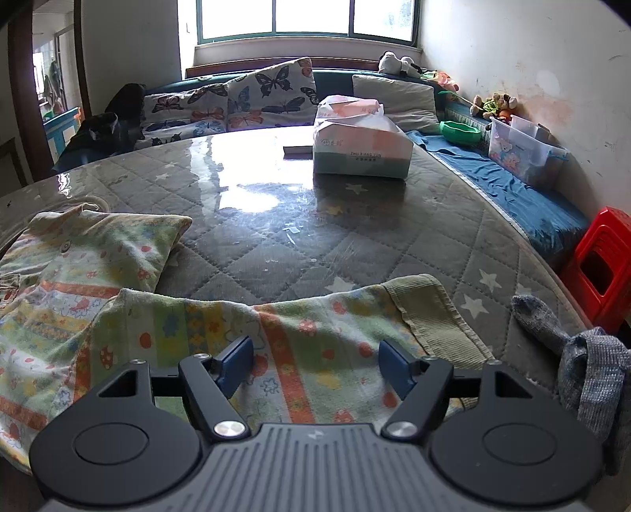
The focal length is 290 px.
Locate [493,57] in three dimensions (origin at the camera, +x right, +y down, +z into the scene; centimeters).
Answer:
(121.6, -147.0, 128.8)

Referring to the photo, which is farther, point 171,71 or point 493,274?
point 171,71

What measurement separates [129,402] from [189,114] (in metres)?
1.915

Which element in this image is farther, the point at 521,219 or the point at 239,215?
the point at 521,219

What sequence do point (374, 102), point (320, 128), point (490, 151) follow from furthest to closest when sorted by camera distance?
point (490, 151) > point (374, 102) > point (320, 128)

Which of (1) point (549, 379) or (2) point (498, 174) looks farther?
(2) point (498, 174)

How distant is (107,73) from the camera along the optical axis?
1.326m

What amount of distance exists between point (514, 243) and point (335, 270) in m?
0.202

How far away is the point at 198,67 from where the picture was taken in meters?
1.694

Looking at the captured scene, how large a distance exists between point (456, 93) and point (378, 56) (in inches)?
33.91

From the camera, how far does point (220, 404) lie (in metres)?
0.066

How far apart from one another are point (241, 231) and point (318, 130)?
0.168 metres

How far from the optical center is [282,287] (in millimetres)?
207

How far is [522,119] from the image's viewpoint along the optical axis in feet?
3.533

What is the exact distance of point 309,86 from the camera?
1567mm

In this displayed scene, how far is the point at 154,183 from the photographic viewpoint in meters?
0.349

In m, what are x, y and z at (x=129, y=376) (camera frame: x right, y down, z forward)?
(-0.057, 0.032, 0.074)

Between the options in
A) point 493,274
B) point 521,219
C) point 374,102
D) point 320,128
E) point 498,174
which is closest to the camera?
point 493,274

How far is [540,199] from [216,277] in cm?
142.5

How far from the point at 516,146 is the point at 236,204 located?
1517mm

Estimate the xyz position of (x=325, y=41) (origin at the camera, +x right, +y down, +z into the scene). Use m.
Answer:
(0.101, -2.040, 1.963)

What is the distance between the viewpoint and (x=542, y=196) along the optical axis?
105.6 cm

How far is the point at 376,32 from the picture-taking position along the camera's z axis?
2.024 metres
